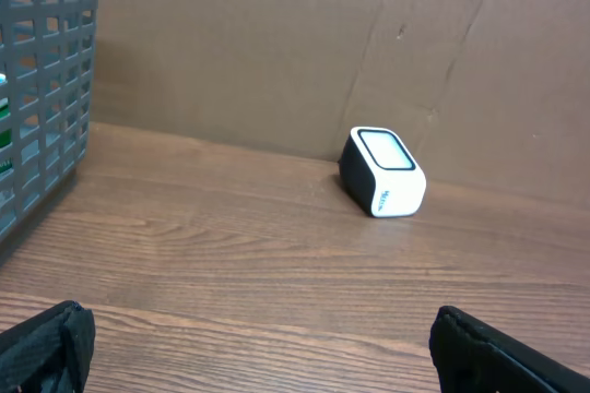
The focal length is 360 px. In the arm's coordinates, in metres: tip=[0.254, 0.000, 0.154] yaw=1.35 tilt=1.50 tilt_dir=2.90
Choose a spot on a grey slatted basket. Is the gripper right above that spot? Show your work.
Grey slatted basket: pixel (9, 50)
Going straight down, the gripper lands: below the image
Offset right in the image ~ -0.167 m
Offset up in the image ~ 0.182 m
Image right, in the arm's axes = (cos(yaw), sin(yaw)) = (cos(1.35), sin(1.35)) = (0.219, 0.976)
Image up, in the arm's axes = (-sin(yaw), cos(yaw)) = (-0.976, 0.219)
Move = offset right * image right + offset up * image up = -0.167 * (0.219, 0.976) + 0.182 * (-0.976, 0.219) = (-0.214, -0.123) m
Target = tip + move = (0.254, 0.000) + (-0.214, -0.123) = (0.040, -0.123) m
Length of the move = sqrt((-0.214)**2 + (-0.123)**2) = 0.247 m
Lined up (within 0.02 m)? 0.247 >= 0.02, so no
